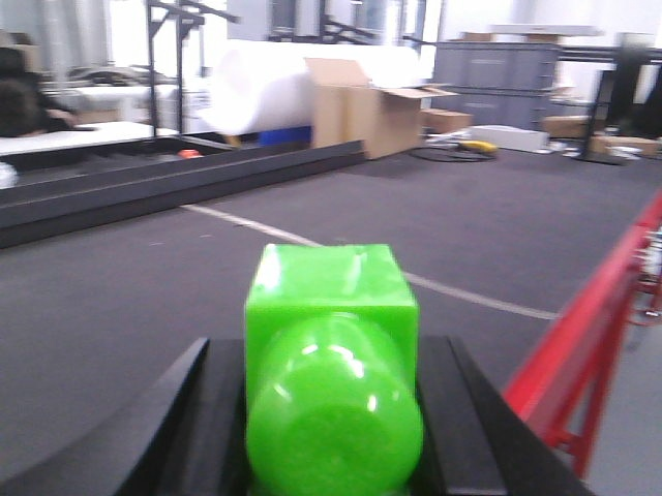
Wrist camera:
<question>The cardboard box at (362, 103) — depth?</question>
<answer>The cardboard box at (362, 103) lies at roughly 172.3 centimeters from the camera.</answer>
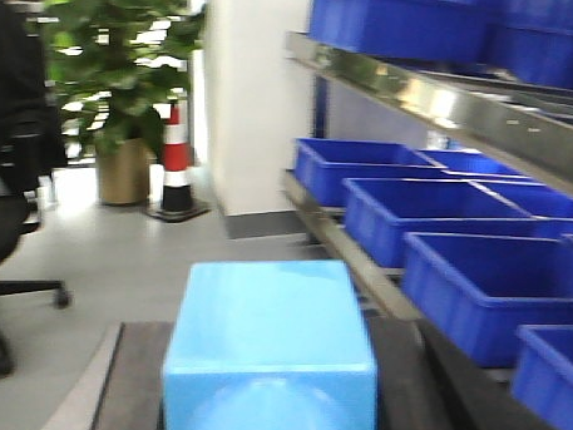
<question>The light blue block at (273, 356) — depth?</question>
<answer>The light blue block at (273, 356) lies at roughly 9.1 centimeters from the camera.</answer>
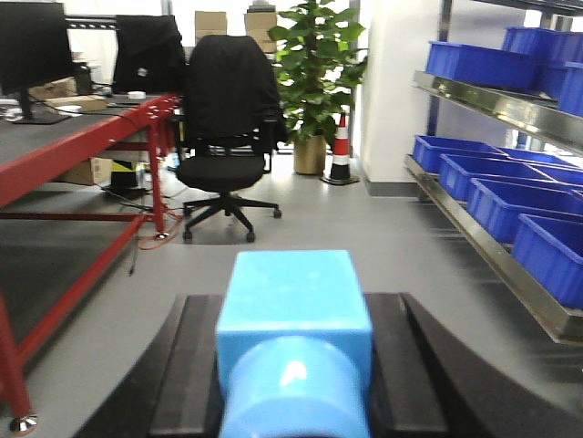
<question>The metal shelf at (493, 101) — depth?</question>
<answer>The metal shelf at (493, 101) lies at roughly 173.5 centimeters from the camera.</answer>
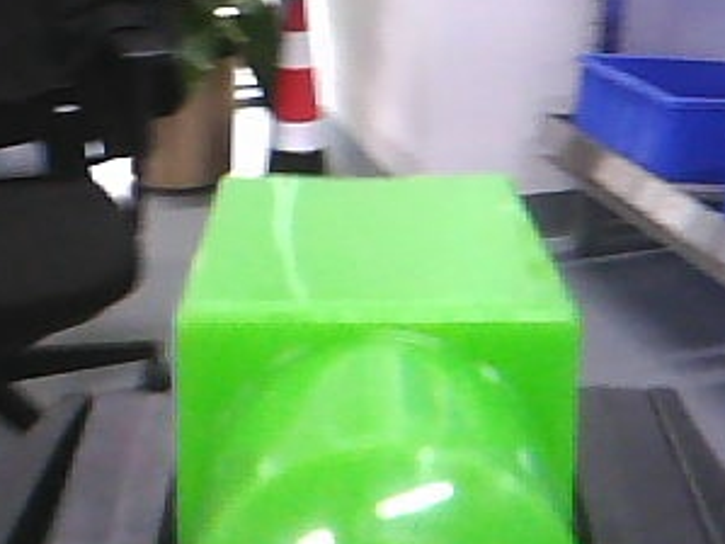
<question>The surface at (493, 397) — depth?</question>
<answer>The surface at (493, 397) lies at roughly 8.9 centimeters from the camera.</answer>
